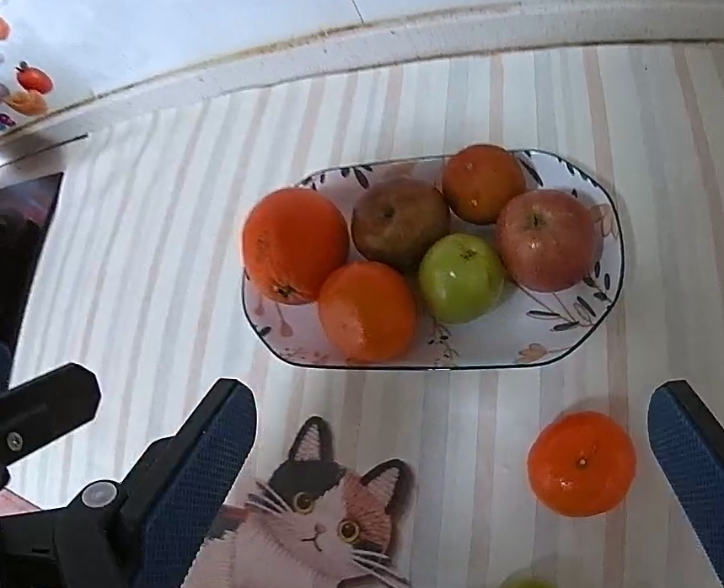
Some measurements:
(1) Work out how far the plate at (596,312) is from the camera's viewpoint. Answer in cm. Leave out the unit.
Solution: 29.6
(2) Which is closer to the camera if you compare pixel (194,109) and pixel (311,357)?
Solution: pixel (311,357)
(3) Which is closer to the camera if you compare pixel (592,40) and pixel (351,522)?
Solution: pixel (351,522)
(4) How far off is pixel (375,244) from whoever took this picture, in cm? Leave out the unit.
Solution: 32.8
(5) If I'm looking through this camera, how far away is pixel (226,17), in cm? Leave out the unit.
Solution: 43.7
(6) Is it more than 70 cm from the camera to pixel (587,141)? (Y/N)
Solution: N
